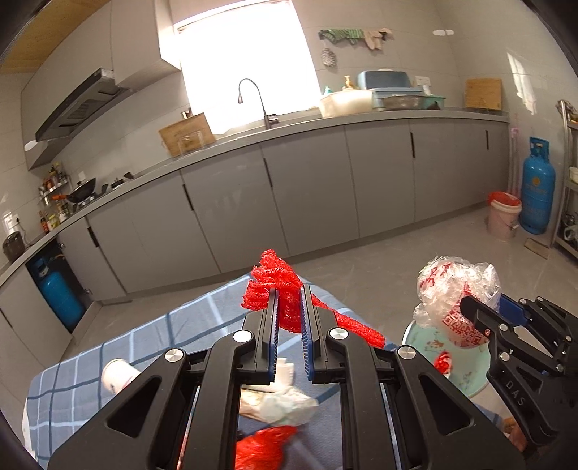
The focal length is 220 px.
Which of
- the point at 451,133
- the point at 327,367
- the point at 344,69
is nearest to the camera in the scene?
the point at 327,367

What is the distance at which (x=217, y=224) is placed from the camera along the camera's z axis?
1.15 m

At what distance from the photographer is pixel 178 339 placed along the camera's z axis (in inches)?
13.70

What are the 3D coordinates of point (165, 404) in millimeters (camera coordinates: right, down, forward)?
(-33, 45, 41)

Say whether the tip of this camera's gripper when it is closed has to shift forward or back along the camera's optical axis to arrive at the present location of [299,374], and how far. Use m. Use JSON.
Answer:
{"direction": "forward", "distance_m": 0.130}

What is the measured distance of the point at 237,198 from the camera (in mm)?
1101

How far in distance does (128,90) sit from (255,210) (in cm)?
143.1

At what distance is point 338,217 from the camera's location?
1.21m

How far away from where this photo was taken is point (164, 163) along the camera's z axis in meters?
1.39

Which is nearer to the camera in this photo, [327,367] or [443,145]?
[327,367]

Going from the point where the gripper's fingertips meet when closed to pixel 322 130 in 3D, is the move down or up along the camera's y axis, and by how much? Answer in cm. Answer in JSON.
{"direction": "up", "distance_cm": 55.1}

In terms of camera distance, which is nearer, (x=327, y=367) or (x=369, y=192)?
(x=327, y=367)

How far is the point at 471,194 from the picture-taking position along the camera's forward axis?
1218 millimetres

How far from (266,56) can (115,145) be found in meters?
1.39

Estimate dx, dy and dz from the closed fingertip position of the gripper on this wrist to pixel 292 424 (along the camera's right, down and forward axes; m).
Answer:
(0.006, 0.158, 0.041)

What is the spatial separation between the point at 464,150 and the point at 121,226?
2.26m

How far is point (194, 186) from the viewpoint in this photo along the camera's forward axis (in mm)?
1048

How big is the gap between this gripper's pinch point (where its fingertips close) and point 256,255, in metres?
1.14

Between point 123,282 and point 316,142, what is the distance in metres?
1.56

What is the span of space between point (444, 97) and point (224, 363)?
1.90 metres

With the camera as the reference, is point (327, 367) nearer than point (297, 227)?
Yes

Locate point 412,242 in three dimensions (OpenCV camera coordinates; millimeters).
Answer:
(777, 33, 1224)

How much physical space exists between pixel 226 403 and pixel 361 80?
1690 millimetres

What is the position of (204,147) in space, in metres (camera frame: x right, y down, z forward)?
(-0.537, -0.584, 1.305)

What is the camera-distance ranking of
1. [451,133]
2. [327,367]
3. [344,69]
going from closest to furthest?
[327,367], [451,133], [344,69]

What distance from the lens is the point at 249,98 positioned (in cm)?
132.6

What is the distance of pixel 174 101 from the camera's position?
1.28 m
